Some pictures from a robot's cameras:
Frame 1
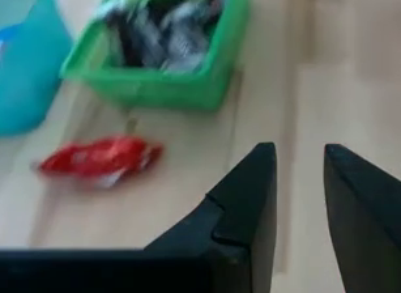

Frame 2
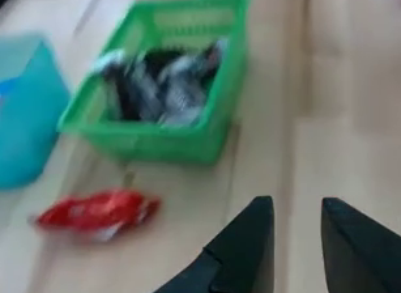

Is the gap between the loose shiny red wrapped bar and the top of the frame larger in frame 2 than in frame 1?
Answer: Yes.
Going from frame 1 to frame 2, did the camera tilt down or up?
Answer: Up.
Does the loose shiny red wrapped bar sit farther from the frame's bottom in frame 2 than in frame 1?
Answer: No.
